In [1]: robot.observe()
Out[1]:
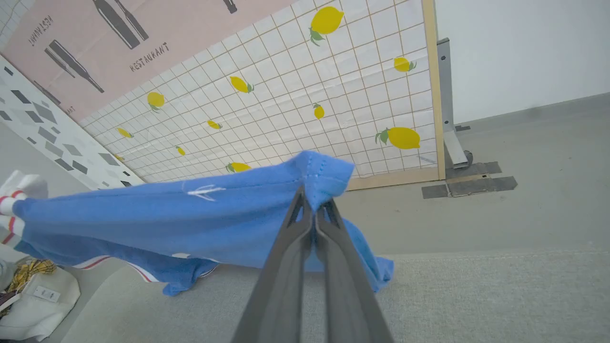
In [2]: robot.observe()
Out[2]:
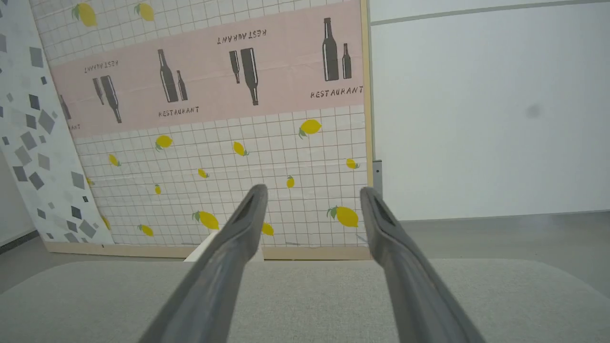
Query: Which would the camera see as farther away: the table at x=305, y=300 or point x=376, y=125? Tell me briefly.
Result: That would be point x=376, y=125.
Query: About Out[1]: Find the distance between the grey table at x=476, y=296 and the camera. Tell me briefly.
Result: The depth is 237 millimetres.
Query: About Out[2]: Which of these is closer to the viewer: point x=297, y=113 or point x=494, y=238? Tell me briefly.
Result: Point x=297, y=113 is closer to the camera.
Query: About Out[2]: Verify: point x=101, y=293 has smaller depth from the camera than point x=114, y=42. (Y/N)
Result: Y.
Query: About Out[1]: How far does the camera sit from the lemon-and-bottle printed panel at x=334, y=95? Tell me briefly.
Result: Somewhere near 622 millimetres.
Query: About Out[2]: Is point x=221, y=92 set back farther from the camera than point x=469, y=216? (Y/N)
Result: N.
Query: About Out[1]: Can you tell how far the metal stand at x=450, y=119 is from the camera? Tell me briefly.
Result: The camera is 744 millimetres from the metal stand at x=450, y=119.
